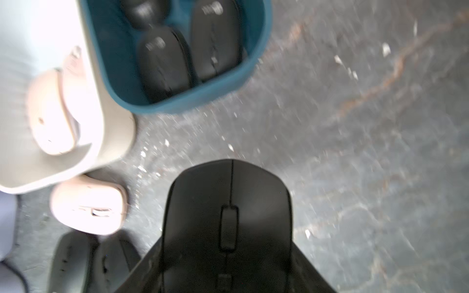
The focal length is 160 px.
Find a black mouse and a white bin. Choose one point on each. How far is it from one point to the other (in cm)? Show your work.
Black mouse: pixel (215, 26), depth: about 17.5 cm
White bin: pixel (41, 26), depth: about 23.5 cm
Gap in the image plane: about 25.7 cm
Depth gap = 23.5 - 17.5 = 6.0 cm
Straight-line distance = sqrt(gap in the image plane^2 + depth gap^2) = sqrt(25.7^2 + 6.0^2) = 26.4 cm
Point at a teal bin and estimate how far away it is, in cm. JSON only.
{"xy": [114, 37], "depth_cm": 18.2}
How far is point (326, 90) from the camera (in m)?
0.187
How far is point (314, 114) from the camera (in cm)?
18.8
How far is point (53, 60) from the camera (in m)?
0.240
